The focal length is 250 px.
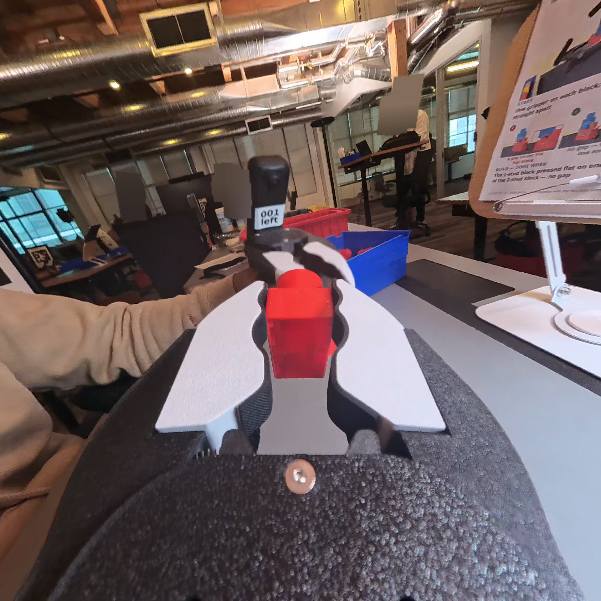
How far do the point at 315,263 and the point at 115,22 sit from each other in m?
4.792

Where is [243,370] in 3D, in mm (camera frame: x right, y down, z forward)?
(-17, 21, 77)

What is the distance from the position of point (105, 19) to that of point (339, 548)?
4510 mm

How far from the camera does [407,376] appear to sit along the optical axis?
75 mm

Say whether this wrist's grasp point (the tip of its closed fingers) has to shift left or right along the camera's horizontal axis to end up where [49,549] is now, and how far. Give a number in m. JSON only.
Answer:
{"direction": "left", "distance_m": 0.043}

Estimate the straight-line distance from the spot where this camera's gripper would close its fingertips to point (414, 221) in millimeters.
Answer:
4386

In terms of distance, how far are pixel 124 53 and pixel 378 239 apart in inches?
149.44

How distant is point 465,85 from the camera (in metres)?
4.714

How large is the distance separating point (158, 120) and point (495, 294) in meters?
6.308

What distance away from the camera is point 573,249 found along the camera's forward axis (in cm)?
156.6

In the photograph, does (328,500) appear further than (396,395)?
No

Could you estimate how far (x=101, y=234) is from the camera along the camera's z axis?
3617mm

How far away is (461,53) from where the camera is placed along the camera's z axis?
4.056m

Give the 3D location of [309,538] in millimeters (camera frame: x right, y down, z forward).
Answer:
(1, 40, 42)

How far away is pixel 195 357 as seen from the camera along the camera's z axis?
0.269ft

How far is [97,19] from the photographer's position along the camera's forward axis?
2.661m

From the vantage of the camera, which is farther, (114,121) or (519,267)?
(114,121)

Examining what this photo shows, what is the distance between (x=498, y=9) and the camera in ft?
10.416

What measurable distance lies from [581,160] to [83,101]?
6293mm

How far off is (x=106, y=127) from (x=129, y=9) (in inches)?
85.46

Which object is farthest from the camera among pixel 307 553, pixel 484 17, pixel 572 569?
pixel 484 17

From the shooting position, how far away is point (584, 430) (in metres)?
0.211

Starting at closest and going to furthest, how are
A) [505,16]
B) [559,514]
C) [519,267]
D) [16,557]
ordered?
1. [559,514]
2. [16,557]
3. [519,267]
4. [505,16]

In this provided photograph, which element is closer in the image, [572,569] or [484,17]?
[572,569]

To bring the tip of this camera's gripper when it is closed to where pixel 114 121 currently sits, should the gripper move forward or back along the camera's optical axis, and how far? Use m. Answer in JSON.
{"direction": "forward", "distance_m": 4.348}

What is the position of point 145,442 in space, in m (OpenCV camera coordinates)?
(-0.036, 0.033, 0.059)

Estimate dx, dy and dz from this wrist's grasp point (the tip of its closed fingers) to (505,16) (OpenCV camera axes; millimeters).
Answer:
(2850, -3937, 3358)
